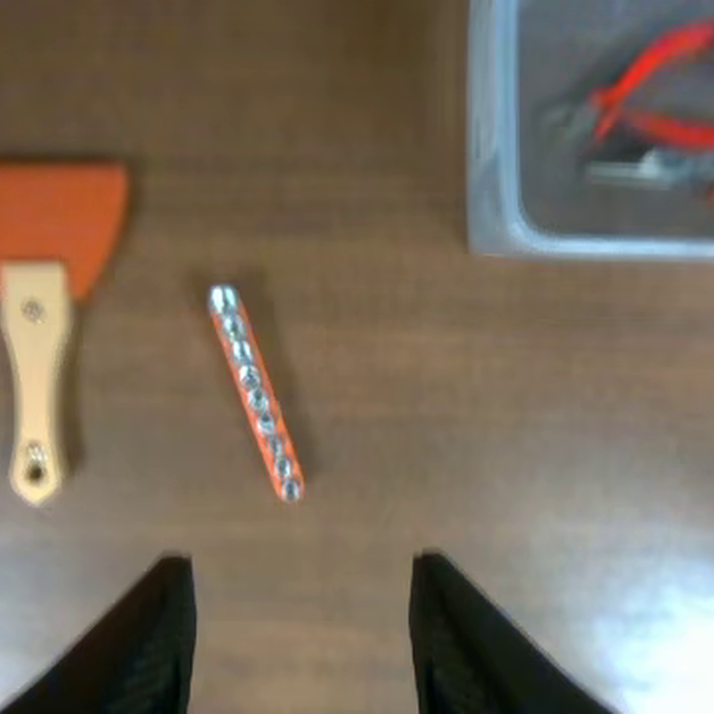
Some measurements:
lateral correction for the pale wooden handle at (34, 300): left
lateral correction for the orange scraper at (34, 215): left
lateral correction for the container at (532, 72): right
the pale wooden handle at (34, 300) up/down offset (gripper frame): down 5.1 cm
